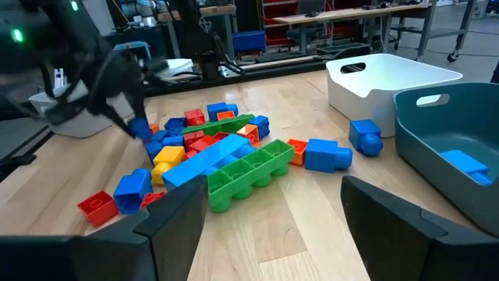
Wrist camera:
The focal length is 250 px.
- If the small orange square block @ x=299, y=161 were pushed toward the left edge of the photo, would it get horizontally farther from the small red block @ x=97, y=207?
= no
- Is the small red block @ x=97, y=207's pixel column index in the image lower than the small blue block @ x=364, y=135's?
= yes
